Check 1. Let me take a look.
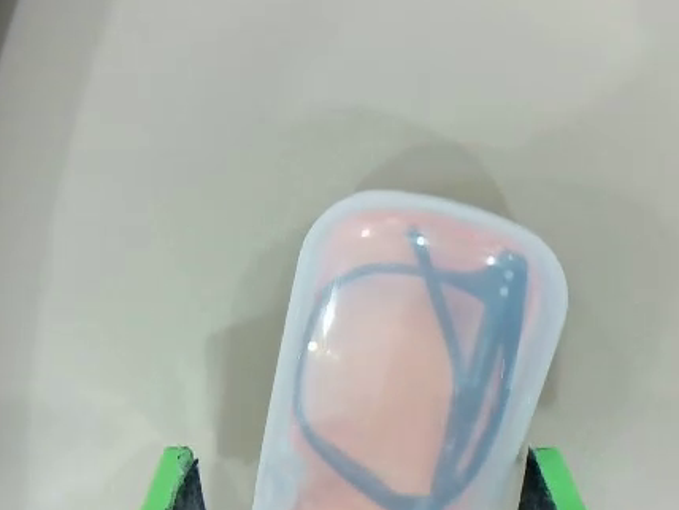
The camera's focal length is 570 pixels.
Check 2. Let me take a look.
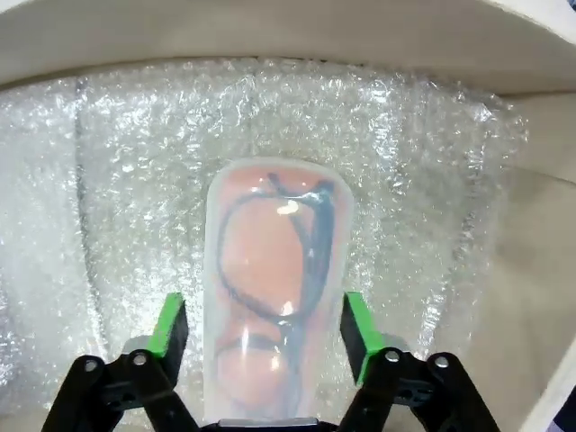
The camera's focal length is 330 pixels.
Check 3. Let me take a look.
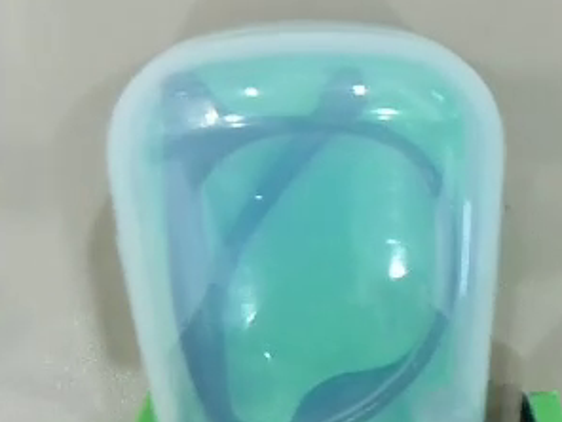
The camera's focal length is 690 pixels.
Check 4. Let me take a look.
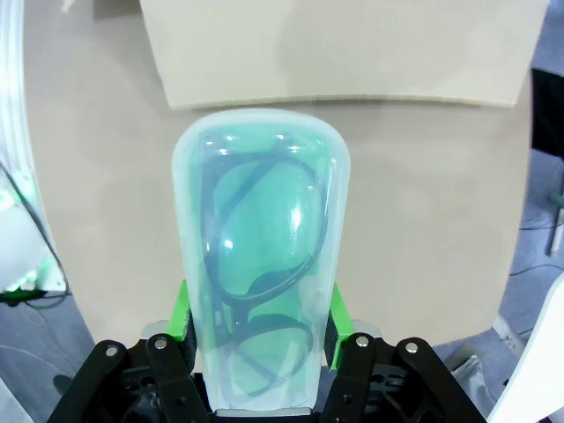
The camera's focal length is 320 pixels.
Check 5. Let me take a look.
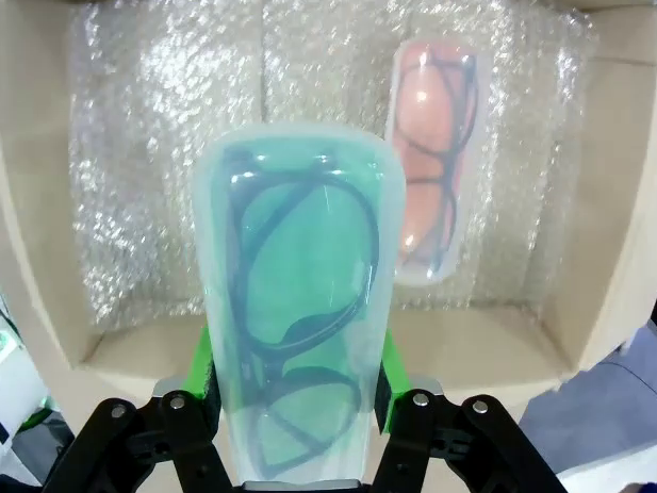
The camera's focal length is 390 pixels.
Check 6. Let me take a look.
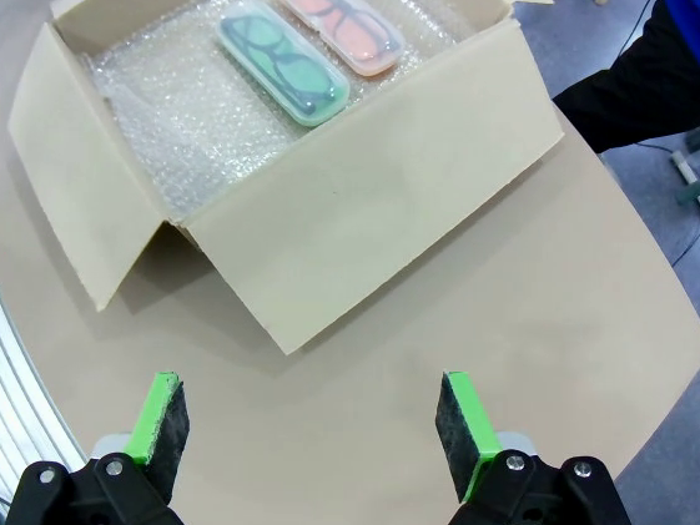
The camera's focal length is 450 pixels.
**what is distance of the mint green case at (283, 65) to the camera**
39.8 centimetres

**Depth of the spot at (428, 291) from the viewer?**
39.5 centimetres

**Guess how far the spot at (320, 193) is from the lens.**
33.3 centimetres

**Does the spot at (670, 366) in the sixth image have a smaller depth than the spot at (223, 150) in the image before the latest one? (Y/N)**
N

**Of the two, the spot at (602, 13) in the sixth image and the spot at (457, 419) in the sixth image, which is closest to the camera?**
The spot at (457, 419) in the sixth image

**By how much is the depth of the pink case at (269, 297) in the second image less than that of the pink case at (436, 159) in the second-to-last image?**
8.2 centimetres

